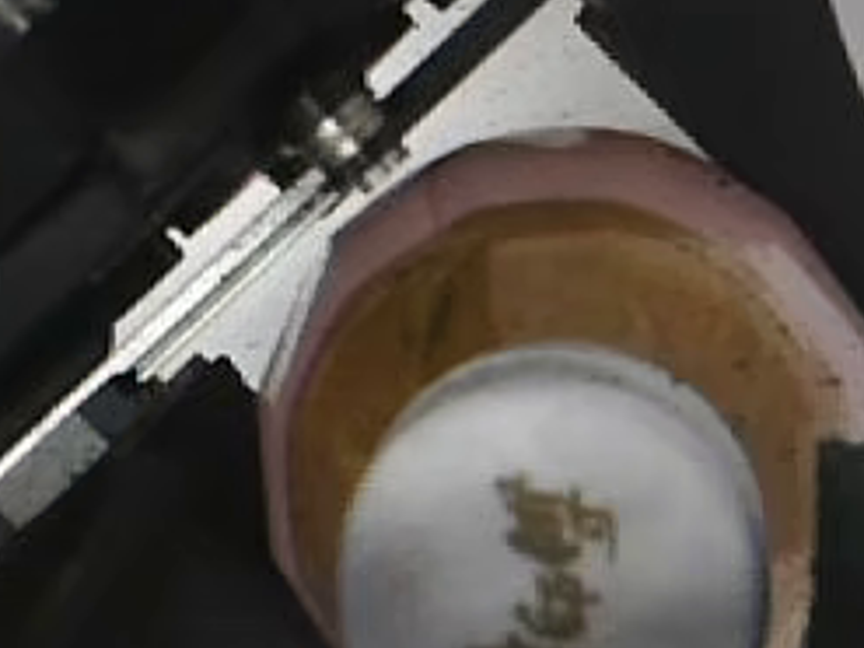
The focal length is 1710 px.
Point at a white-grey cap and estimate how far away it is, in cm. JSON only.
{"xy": [557, 593], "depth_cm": 11.4}
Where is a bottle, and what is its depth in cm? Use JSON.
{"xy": [564, 373], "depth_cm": 11.7}
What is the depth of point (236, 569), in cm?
17.2
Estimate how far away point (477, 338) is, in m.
0.148
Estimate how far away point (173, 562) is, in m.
0.118
